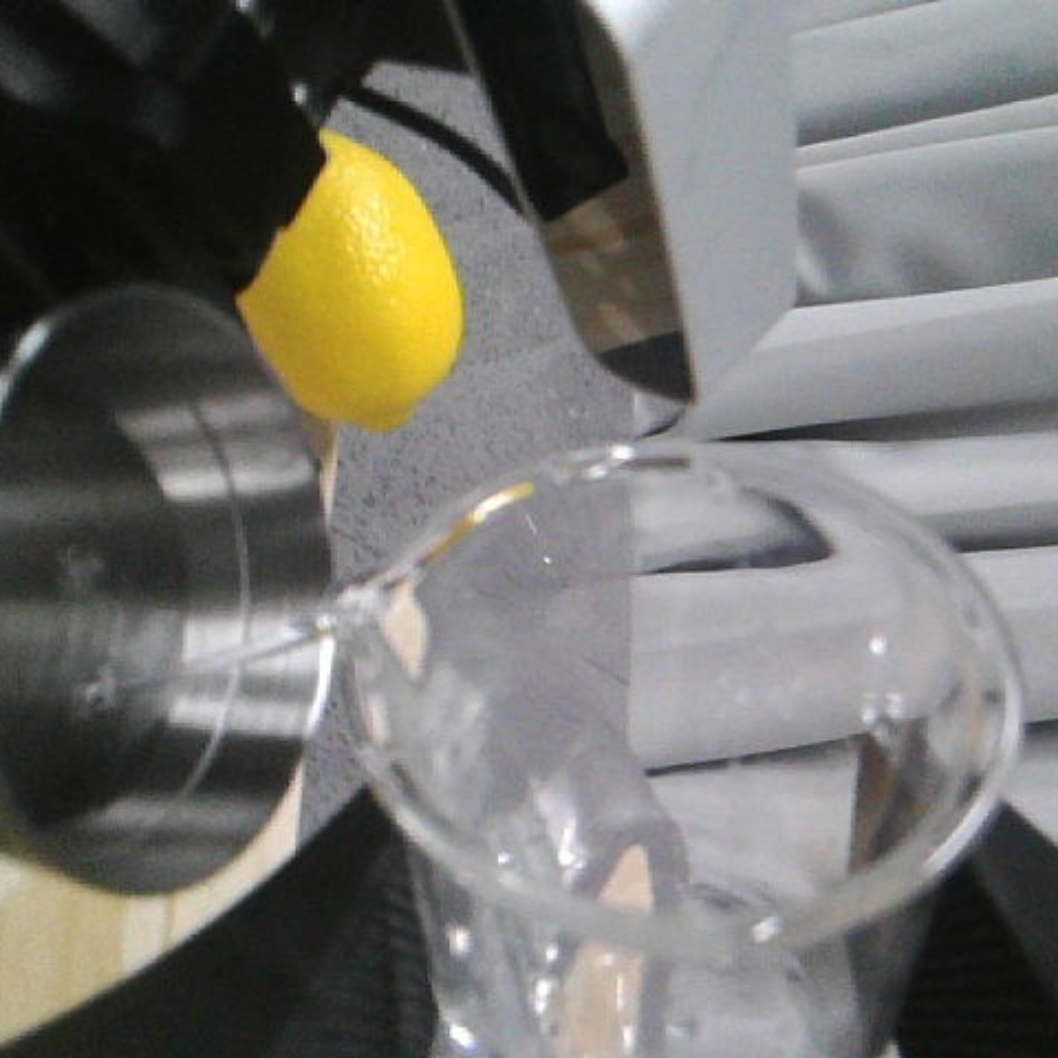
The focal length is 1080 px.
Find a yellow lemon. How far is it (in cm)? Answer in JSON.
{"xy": [351, 307], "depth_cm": 30.0}
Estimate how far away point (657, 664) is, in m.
0.123
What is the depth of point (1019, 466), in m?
0.628
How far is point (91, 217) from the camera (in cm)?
12.2
